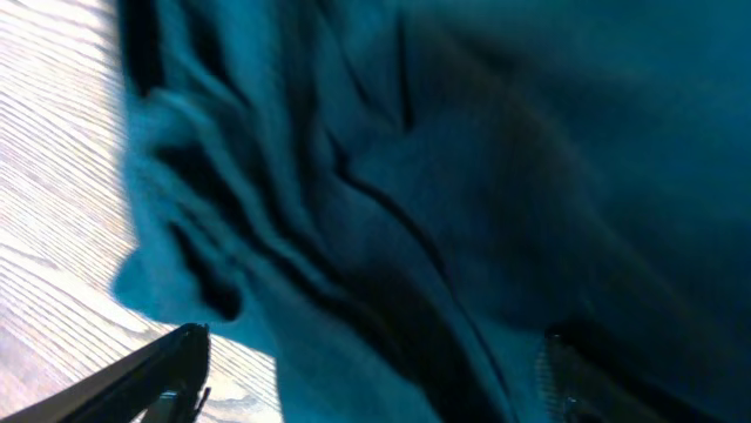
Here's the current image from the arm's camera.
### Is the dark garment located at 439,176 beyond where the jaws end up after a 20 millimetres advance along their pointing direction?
Yep

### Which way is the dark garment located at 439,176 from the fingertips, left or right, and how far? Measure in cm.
Right: 2 centimetres

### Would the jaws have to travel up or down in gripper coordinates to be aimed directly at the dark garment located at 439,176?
Up

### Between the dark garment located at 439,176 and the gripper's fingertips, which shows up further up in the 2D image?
The dark garment located at 439,176

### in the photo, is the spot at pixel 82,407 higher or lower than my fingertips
Lower

